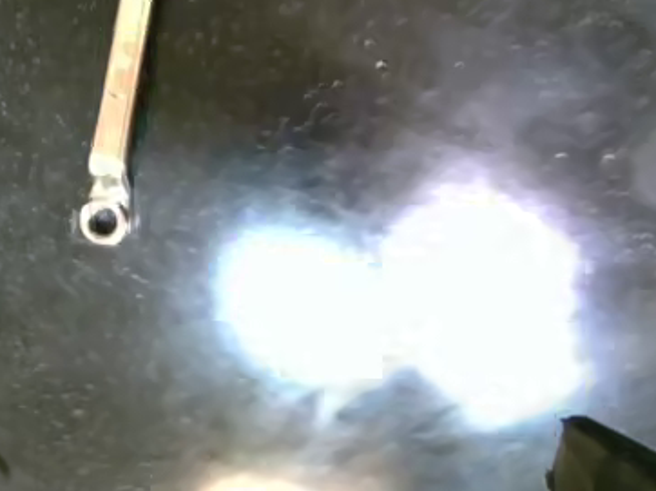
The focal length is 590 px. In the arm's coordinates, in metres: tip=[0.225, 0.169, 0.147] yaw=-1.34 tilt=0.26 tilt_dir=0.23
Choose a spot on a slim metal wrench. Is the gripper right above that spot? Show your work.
Slim metal wrench: pixel (107, 214)
Spot straight below the gripper: (278, 261)
Gap right in the image ~ -0.068 m
Gap up in the image ~ 0.018 m
Image right, in the arm's axes = (cos(yaw), sin(yaw)) = (cos(-1.34), sin(-1.34)) = (0.229, -0.973)
Image up, in the arm's axes = (-sin(yaw), cos(yaw)) = (0.973, 0.229)
Move = gap right * image right + gap up * image up = -0.068 * (0.229, -0.973) + 0.018 * (0.973, 0.229) = (0.002, 0.070) m
Target = tip + move = (0.225, 0.169) + (0.002, 0.070) = (0.227, 0.239) m
Length of the move = sqrt(0.002**2 + 0.070**2) = 0.070 m
Lined up (within 0.02 m)? 0.070 >= 0.02, so no
